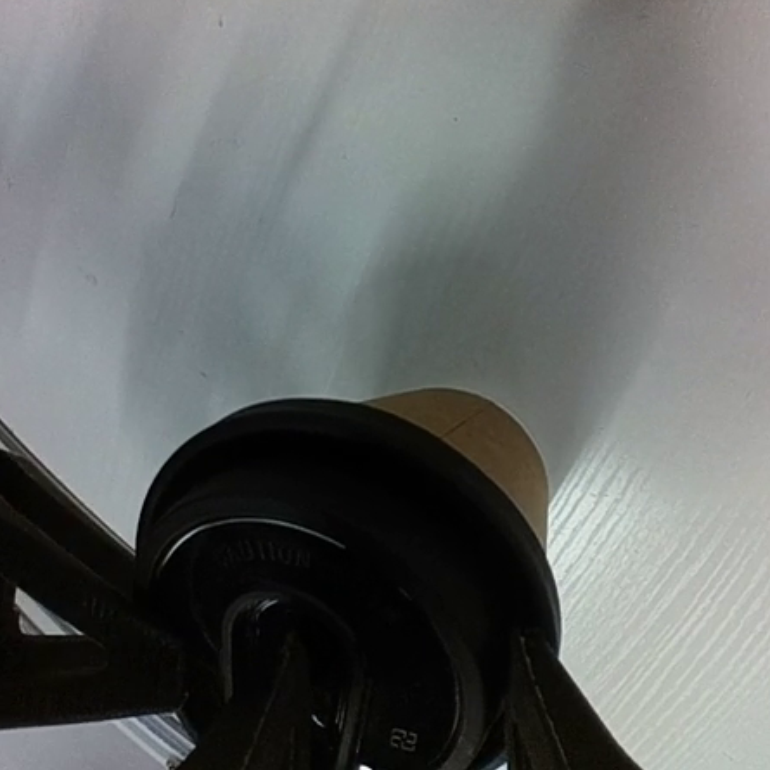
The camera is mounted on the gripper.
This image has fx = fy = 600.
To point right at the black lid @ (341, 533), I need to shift 1.0 centimeters left and 2.6 centimeters up.
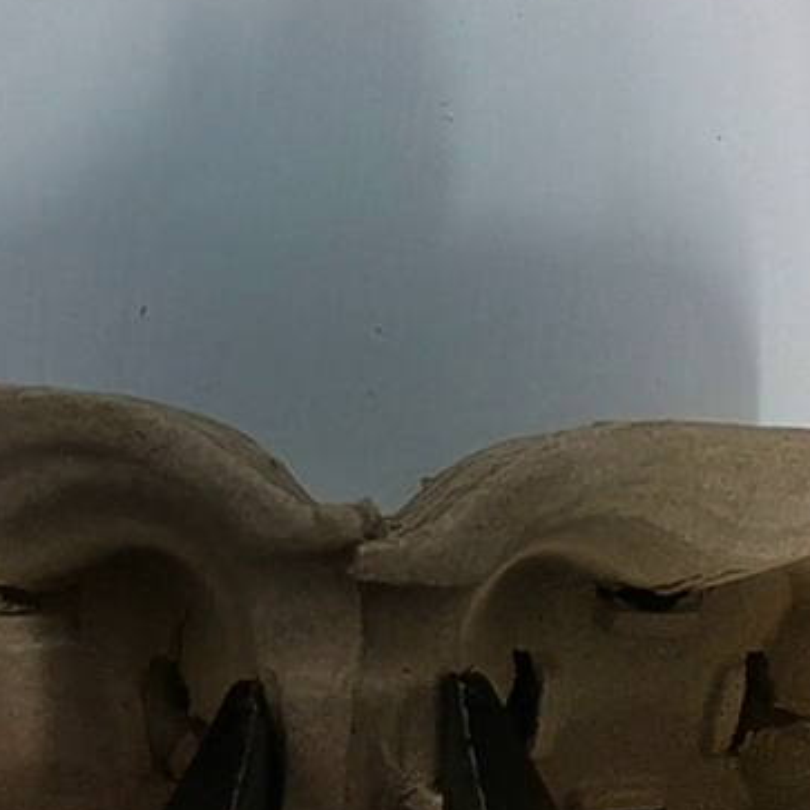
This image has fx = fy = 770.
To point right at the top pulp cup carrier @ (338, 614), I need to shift 0.3 centimeters left and 2.1 centimeters up.
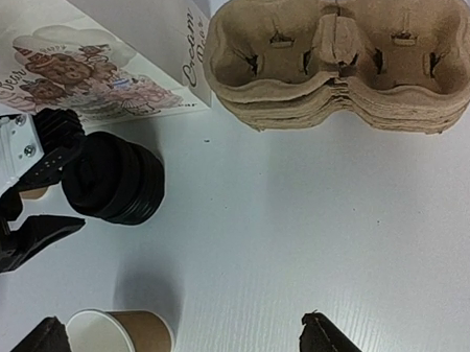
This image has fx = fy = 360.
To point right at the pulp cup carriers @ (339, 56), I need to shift 11.0 centimeters right and 4.9 centimeters up.
